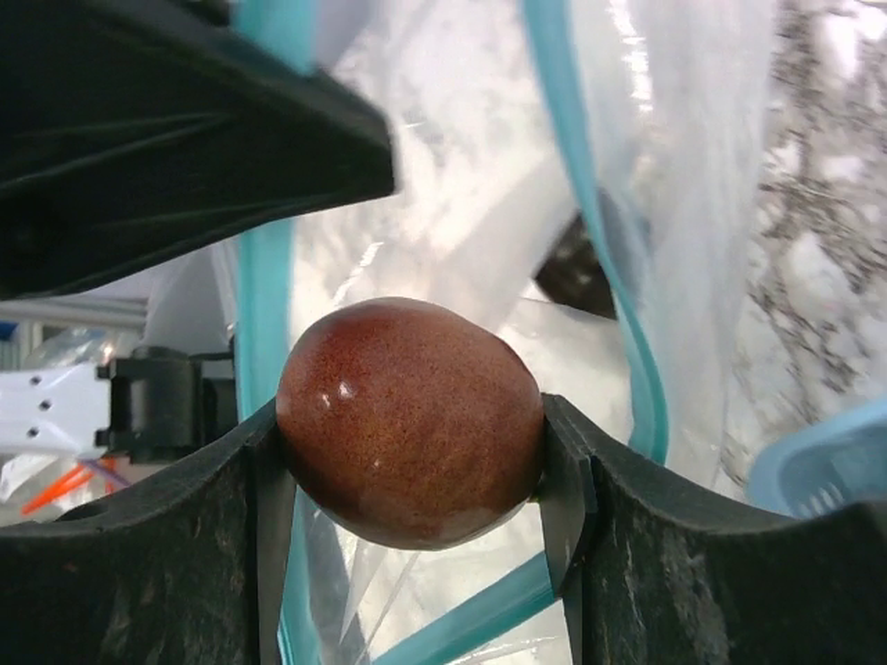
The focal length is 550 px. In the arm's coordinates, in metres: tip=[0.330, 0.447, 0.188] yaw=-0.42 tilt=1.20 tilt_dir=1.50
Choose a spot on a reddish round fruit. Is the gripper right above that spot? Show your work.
Reddish round fruit: at (409, 409)
Where the gripper would land: (650, 415)
Offset right in the picture ~ 0.028 m, after correcting for the viewing angle (in raw pixels, the point is left of the landing spot)
Offset up in the picture ~ -0.005 m
Picture right, in the arm's axes = (cos(yaw), sin(yaw)) = (cos(-0.42), sin(-0.42)) = (0.913, -0.408)
Picture up, in the arm's axes = (-sin(yaw), cos(yaw)) = (0.408, 0.913)
Move = offset right * picture right + offset up * picture up = 0.028 * (0.913, -0.408) + (-0.005) * (0.408, 0.913) = (0.024, -0.016) m
New position = tip + move = (0.330, 0.447) + (0.024, -0.016) = (0.354, 0.431) m
Distance to move = sqrt(0.024**2 + (-0.016)**2) = 0.029 m
Lined up (within 0.02 m)? 0.029 >= 0.02, so no
